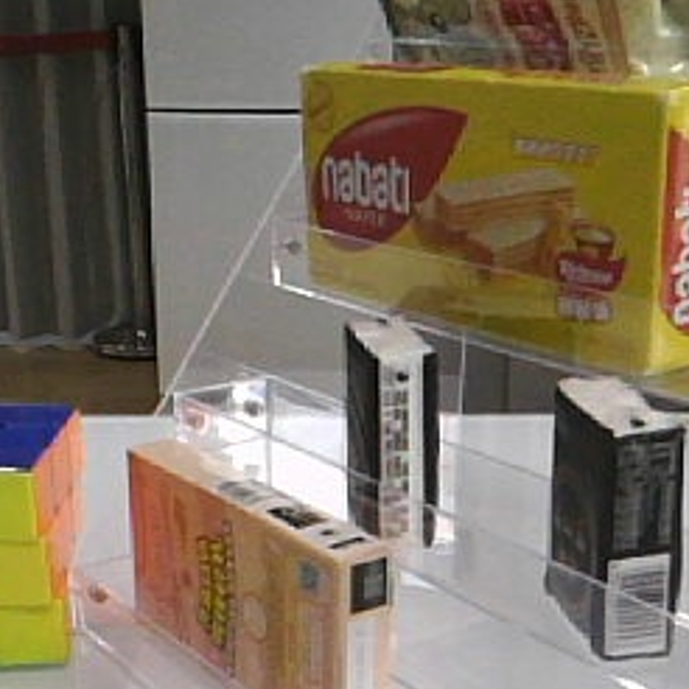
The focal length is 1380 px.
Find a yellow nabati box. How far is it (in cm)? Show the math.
Position in the image: (541, 211)
Opposite edges: (510, 339), (525, 74)
Size in pixels = sqrt((525 - 510)^2 + (339 - 74)^2) = 265 px
True size ≈ 9.1 cm
Depth = focal length * true size / size in pixels = 1380 * 9.1 / 265 = 47.4 cm
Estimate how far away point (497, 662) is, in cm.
58.7
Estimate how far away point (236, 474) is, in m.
0.55
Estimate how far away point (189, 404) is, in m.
0.62
